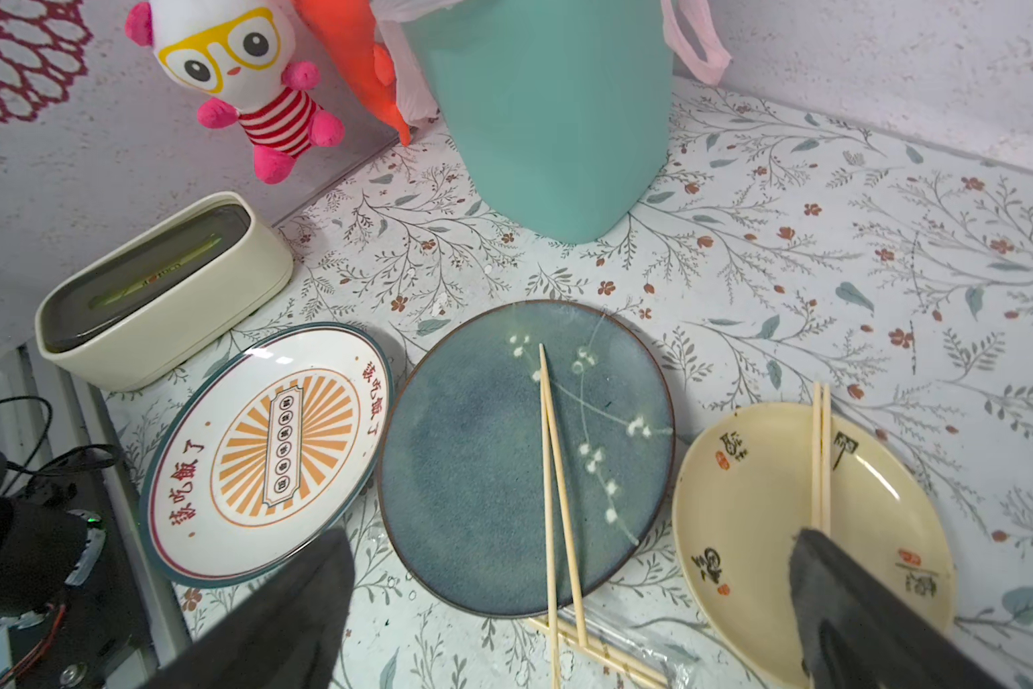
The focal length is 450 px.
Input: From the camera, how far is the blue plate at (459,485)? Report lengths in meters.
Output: approximately 0.325m
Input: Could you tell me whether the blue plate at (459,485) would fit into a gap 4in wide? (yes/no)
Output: no
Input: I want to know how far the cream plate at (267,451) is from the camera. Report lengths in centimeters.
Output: approximately 37.1cm
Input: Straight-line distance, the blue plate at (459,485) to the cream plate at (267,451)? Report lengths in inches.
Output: approximately 7.0in
